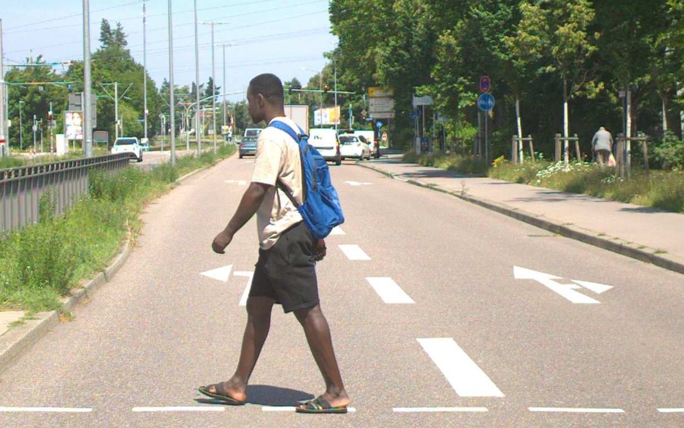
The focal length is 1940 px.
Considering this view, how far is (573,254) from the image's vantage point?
24421mm

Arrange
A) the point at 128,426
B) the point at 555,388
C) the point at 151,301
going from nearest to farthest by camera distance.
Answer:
the point at 128,426 → the point at 555,388 → the point at 151,301

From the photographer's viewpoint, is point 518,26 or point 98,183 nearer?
point 98,183

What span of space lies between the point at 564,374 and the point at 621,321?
11.9 feet

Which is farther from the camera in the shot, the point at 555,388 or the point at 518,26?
the point at 518,26

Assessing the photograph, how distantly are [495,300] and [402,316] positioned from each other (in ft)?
5.98

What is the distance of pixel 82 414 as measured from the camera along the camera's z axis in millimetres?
10385

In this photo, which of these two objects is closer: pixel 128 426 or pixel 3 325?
pixel 128 426

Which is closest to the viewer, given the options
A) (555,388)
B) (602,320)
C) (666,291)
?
(555,388)

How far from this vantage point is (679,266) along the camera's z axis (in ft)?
71.8

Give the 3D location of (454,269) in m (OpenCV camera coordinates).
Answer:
(1.23, 0.60, 21.25)

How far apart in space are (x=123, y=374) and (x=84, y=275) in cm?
448

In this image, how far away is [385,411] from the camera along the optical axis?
414 inches

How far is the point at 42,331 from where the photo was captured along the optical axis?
1349 cm

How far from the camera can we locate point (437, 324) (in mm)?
15178

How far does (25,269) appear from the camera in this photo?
54.7 feet

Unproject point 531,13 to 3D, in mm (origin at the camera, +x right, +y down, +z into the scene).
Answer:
(5794, -6081, 59382)

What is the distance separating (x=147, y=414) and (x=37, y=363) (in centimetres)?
239

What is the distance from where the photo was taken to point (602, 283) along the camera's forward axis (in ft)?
63.6

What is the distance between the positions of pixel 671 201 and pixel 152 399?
2510 centimetres

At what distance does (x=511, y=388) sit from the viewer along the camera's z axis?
11442 mm

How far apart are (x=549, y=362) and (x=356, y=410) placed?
2830 mm

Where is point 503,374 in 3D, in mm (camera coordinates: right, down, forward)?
(986, 979, 11963)
